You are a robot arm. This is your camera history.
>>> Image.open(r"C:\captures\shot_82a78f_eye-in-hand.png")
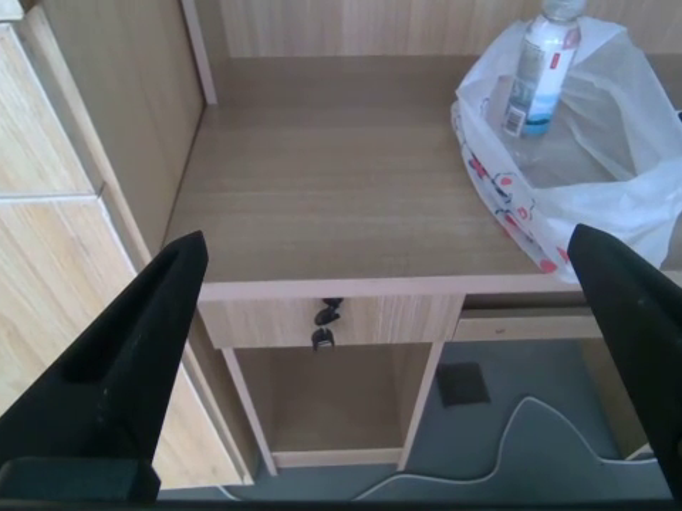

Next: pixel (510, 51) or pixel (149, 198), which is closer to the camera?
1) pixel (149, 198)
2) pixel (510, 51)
1
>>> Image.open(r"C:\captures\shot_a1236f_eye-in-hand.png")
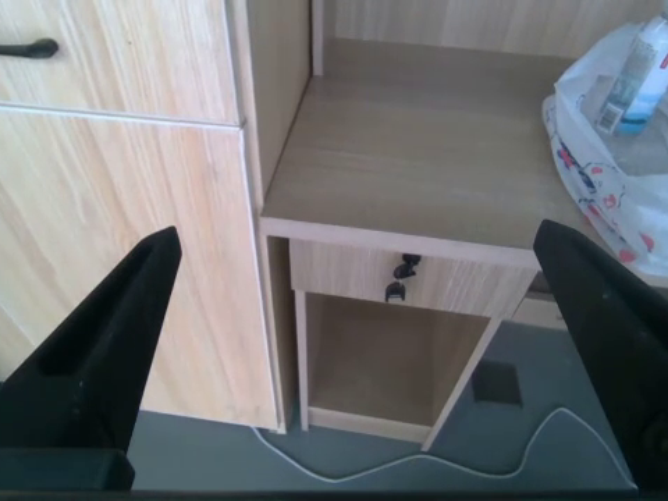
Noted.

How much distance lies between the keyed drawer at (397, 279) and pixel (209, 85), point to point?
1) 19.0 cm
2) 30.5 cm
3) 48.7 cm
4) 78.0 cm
2
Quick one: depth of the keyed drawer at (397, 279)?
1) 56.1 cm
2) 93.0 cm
1
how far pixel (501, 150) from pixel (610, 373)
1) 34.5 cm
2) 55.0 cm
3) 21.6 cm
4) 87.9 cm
2
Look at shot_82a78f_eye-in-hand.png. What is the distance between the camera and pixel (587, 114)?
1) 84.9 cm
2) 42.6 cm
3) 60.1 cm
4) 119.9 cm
3
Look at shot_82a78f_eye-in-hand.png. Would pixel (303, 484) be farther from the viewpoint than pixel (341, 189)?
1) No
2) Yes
2
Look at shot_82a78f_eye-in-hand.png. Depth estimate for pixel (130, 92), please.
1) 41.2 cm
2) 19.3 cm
1
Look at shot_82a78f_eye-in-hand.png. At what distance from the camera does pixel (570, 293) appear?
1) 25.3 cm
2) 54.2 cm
2
